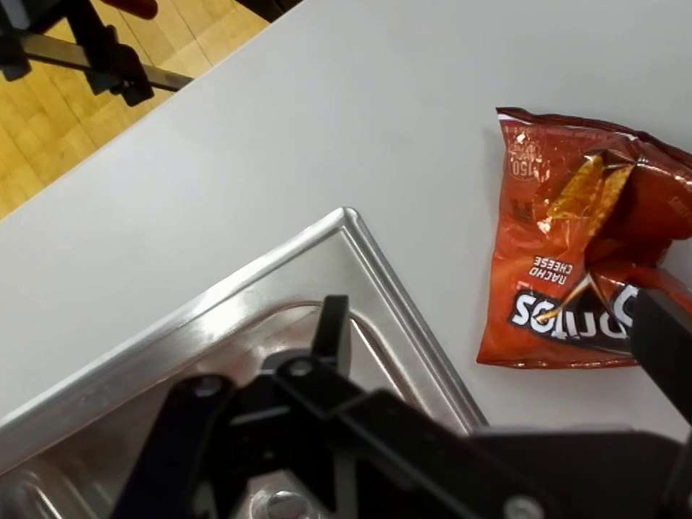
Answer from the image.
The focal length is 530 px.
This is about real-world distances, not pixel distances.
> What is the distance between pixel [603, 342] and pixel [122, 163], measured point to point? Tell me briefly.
30.3 centimeters
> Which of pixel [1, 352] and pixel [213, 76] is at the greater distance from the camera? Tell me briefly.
It's pixel [1, 352].
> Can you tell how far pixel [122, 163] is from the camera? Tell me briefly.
34.8 centimeters from the camera.
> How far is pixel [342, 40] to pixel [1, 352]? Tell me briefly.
Estimated: 32.2 centimeters.
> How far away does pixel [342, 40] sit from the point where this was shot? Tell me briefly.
About 30.3 centimeters from the camera.
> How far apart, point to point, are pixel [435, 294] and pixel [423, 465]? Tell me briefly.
It's about 25.0 centimeters.
